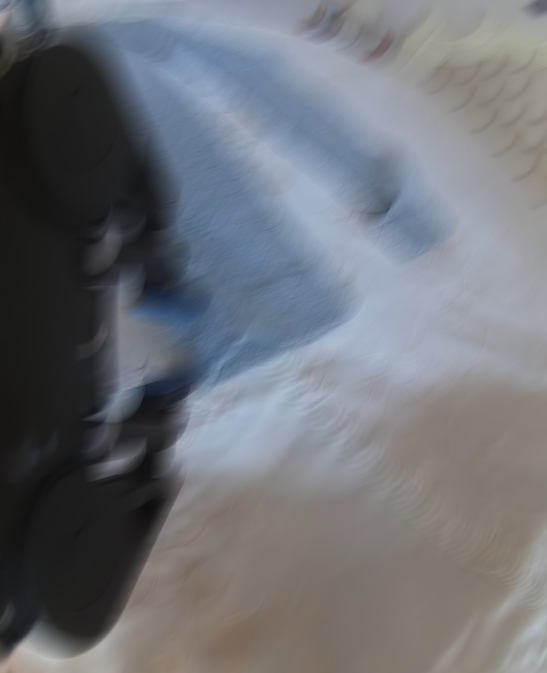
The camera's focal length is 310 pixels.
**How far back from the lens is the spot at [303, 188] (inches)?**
~11.3 inches.

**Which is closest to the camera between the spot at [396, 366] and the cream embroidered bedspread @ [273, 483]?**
The cream embroidered bedspread @ [273, 483].

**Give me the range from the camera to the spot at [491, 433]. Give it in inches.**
~8.3 inches.

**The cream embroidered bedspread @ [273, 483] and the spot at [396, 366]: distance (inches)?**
~5.4 inches.

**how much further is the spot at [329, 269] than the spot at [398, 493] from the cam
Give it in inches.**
~3.2 inches.

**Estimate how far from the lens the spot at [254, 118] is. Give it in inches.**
~12.2 inches.

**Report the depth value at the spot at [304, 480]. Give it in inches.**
~6.7 inches.

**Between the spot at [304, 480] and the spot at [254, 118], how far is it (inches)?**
~15.1 inches.

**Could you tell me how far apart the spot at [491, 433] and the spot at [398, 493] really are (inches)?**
~4.7 inches.

